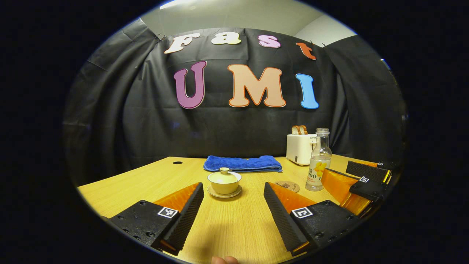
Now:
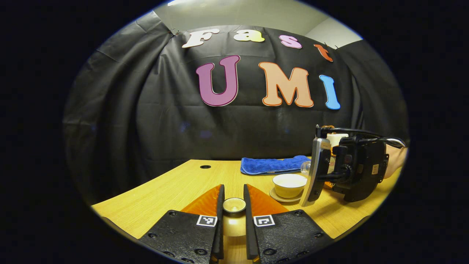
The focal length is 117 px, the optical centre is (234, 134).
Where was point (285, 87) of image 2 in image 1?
[254, 88]
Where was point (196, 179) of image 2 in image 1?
[163, 172]
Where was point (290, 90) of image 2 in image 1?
[259, 90]
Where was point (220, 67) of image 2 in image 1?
[191, 72]
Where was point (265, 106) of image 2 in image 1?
[232, 107]
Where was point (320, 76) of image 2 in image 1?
[296, 75]
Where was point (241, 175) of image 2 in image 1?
[203, 171]
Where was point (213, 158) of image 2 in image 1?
[188, 156]
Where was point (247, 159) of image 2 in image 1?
[213, 157]
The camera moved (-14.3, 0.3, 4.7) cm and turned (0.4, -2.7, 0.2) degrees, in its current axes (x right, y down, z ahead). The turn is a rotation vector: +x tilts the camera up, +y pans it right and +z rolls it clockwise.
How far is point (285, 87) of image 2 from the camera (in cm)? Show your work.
Match in image 1: (254, 88)
Lens distortion: too large to triangulate
Estimated depth ≈ 55.9 cm
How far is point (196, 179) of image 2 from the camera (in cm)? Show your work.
Match in image 1: (163, 172)
Lens distortion: too large to triangulate
Estimated depth ≈ 37.2 cm
